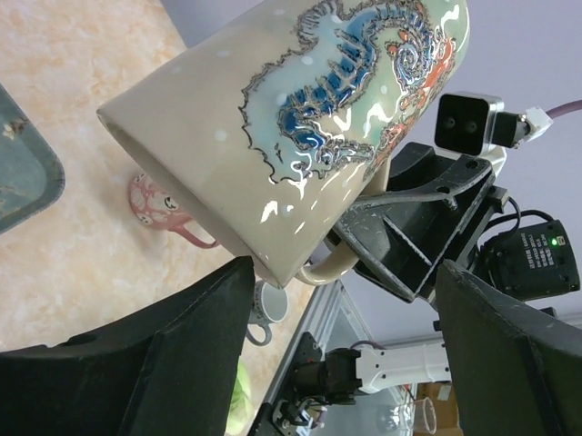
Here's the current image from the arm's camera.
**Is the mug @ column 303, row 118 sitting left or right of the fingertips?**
Looks like left.

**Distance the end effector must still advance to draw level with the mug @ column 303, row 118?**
Roughly 1.2 inches.

